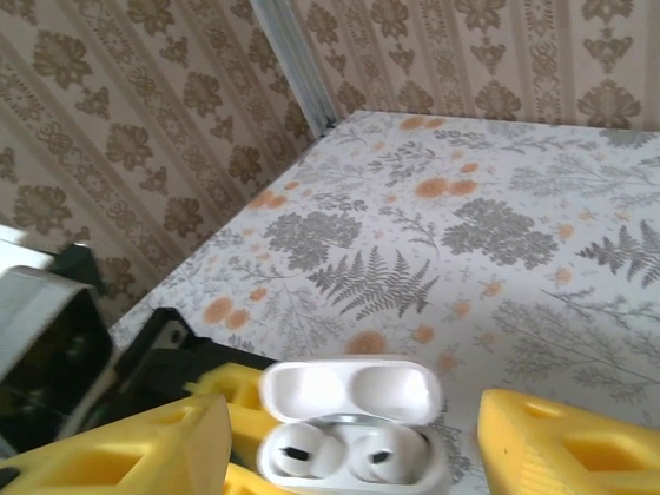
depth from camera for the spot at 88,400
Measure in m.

about 0.169 meters

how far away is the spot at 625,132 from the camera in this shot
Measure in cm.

about 50.8 centimeters

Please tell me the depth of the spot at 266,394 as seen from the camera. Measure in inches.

about 6.1 inches

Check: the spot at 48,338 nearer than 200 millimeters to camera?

yes

